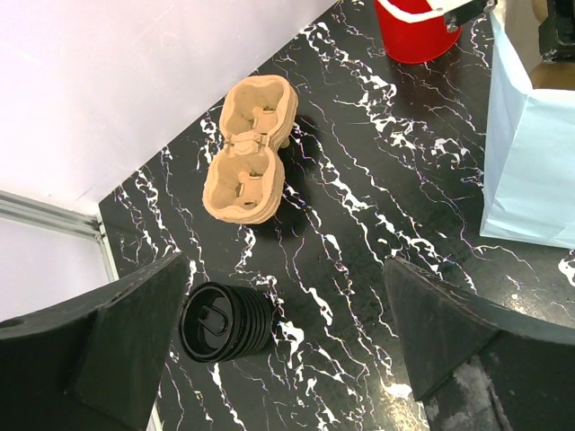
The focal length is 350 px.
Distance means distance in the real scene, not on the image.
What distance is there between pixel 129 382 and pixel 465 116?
1.524ft

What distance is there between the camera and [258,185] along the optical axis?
1.643ft

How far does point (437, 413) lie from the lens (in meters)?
0.097

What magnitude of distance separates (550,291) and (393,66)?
0.346m

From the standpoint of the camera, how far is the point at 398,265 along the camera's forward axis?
0.432 feet

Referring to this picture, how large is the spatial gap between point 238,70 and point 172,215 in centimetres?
27.0

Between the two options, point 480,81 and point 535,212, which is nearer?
point 535,212

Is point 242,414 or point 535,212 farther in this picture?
point 242,414

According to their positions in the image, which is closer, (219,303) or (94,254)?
(219,303)

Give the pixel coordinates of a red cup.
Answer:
(418, 27)

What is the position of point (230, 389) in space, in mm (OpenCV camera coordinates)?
(-77, 226, 462)

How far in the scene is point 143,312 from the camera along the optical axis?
0.107m

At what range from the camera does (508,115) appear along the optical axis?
19.5 centimetres

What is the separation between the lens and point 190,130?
0.629 metres

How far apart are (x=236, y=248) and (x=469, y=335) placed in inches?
17.91

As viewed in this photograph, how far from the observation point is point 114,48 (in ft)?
1.540

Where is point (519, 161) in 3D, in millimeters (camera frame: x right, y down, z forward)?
(145, -36, 217)

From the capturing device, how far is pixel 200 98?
600 millimetres
